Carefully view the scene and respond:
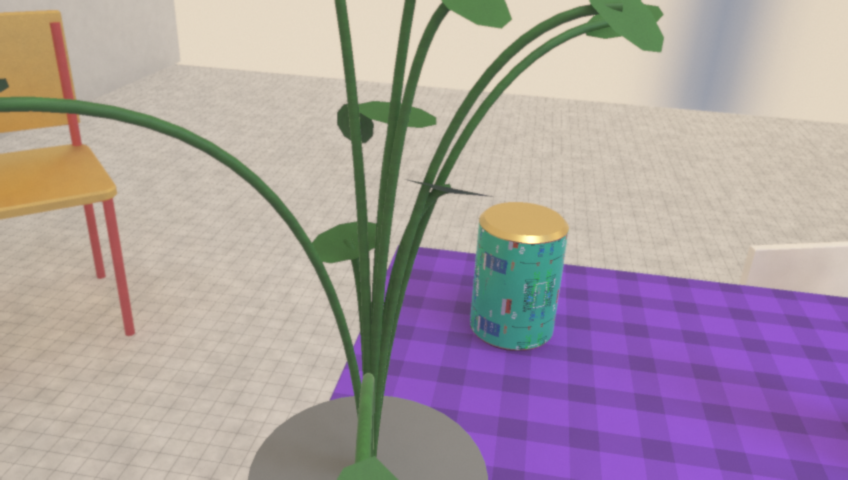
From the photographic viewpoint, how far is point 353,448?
0.352m

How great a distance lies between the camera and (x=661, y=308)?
2.229ft

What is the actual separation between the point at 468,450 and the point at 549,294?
0.252m

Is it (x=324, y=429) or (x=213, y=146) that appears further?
(x=324, y=429)

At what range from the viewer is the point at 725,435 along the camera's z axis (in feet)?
1.718

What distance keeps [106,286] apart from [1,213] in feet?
1.993

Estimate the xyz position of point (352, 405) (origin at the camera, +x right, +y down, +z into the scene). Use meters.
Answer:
(-0.038, 0.089, 0.381)

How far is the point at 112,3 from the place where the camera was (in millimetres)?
4181

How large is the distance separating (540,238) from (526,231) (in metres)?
0.013

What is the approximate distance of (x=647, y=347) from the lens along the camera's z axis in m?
0.620

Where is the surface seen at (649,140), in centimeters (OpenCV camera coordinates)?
(124.1, -54.8, 391.2)

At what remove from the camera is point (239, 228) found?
2.720m

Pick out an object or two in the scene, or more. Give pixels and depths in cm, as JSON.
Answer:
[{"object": "can", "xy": [517, 275], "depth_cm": 56.8}]

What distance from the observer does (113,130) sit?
3.654 metres

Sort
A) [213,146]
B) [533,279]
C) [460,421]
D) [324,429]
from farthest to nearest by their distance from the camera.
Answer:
[533,279], [460,421], [324,429], [213,146]

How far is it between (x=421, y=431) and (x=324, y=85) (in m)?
4.446

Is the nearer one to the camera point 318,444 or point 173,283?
point 318,444

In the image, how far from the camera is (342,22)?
0.806 ft
